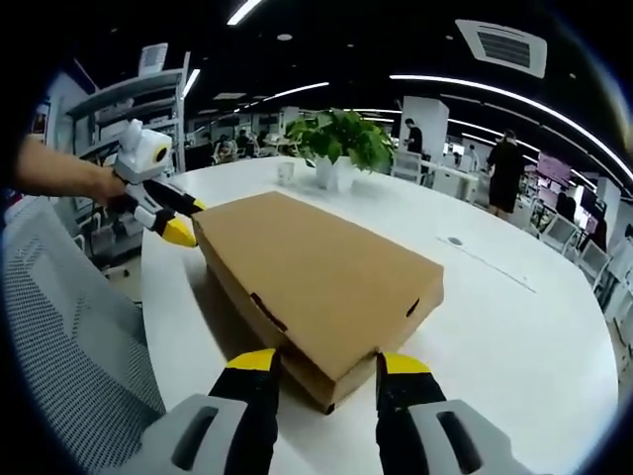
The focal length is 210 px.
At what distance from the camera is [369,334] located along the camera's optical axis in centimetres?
11.5

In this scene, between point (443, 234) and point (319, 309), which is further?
point (443, 234)

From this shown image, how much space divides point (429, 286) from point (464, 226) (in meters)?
0.547

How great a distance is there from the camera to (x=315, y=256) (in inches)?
6.89

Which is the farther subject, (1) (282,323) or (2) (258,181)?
(2) (258,181)

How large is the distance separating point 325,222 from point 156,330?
252 mm

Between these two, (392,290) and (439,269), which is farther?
(439,269)

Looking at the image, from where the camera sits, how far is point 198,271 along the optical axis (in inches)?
11.49

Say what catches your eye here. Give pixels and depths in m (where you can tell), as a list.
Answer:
- mesh chair [68,345]
- shoe box [316,277]: 0.153 m

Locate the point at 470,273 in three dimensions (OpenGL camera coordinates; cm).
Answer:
(27.9, -3.9, -33.3)

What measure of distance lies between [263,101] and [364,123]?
6.600 metres

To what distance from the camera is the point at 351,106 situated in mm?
4976

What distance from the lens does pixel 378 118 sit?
5172 millimetres

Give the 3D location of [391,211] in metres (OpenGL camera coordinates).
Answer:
(0.192, 0.123, -0.581)

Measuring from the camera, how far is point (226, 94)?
13.168ft

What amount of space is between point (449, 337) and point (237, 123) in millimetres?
7033

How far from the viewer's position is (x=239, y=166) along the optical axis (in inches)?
47.42

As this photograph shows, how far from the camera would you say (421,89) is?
3564mm
